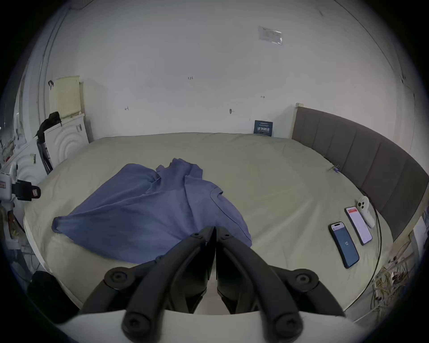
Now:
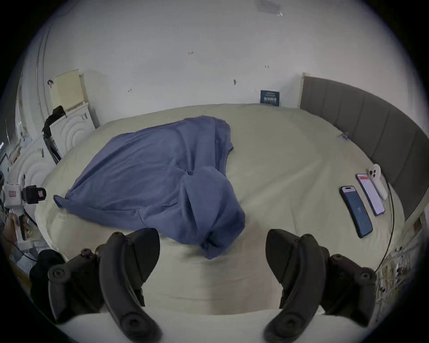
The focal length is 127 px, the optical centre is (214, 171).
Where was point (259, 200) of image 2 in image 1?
[256, 246]
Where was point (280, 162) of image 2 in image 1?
[275, 205]
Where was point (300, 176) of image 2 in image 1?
[293, 218]
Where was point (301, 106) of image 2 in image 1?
[293, 136]
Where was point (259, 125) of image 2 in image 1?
[253, 161]
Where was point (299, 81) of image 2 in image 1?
[292, 111]
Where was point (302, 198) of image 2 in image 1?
[294, 240]
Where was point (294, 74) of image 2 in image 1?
[288, 104]
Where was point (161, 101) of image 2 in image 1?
[156, 124]
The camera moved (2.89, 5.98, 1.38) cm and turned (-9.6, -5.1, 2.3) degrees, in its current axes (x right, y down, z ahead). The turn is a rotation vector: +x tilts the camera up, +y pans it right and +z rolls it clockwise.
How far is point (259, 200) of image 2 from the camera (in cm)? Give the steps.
Same point in image 1: (256, 246)
Lens distortion: too large to triangulate
Depth ≈ 23.6 cm
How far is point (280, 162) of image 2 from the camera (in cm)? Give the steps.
Same point in image 1: (275, 205)
Lens distortion: too large to triangulate
Depth ≈ 31.3 cm
